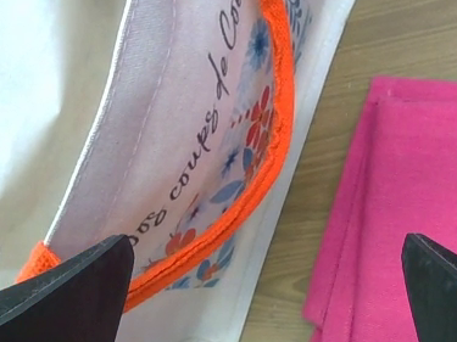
If the camera pans right, will the canvas bag @ 27,11 drift toward the middle of the frame? No.
Would shoving the canvas bag @ 27,11 leftward bring it closer to the middle of the picture? No.
